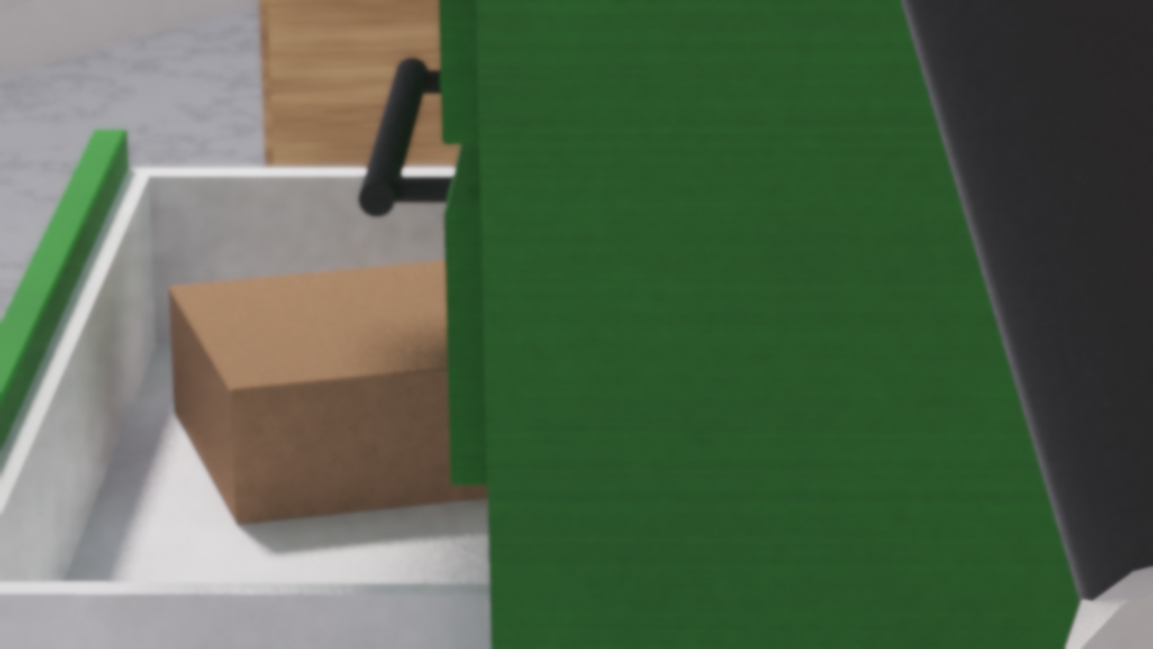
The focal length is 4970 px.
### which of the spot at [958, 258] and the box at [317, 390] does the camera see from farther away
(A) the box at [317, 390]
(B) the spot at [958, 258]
A

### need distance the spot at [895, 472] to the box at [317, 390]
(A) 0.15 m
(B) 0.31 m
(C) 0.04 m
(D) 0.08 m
B

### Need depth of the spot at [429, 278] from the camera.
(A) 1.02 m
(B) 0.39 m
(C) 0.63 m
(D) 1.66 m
D

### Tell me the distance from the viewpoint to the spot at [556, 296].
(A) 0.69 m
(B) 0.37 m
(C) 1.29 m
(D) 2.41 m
C

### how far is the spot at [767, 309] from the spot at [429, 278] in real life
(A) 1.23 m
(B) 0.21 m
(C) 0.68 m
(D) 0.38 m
D

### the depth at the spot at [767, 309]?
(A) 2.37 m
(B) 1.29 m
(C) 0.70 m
B

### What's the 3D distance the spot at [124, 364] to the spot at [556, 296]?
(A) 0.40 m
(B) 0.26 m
A

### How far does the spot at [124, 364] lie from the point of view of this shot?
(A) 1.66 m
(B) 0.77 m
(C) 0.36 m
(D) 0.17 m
A

